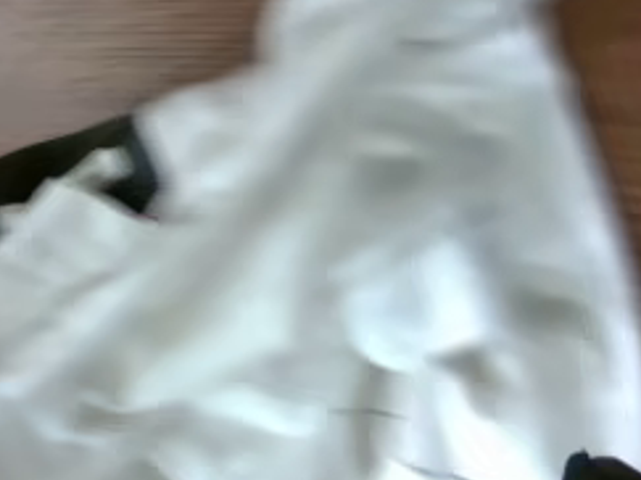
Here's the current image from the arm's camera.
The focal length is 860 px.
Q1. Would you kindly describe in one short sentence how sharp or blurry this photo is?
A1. The photo is quite blurry.

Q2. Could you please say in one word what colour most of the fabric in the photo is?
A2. White

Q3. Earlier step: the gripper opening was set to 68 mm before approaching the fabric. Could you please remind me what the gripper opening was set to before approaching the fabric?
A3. It was 68 mm.

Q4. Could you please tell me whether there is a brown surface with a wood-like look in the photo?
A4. Yes, a brown surface with a wood-like look is visible.

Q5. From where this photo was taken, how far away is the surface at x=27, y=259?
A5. Roughly 197 mm.

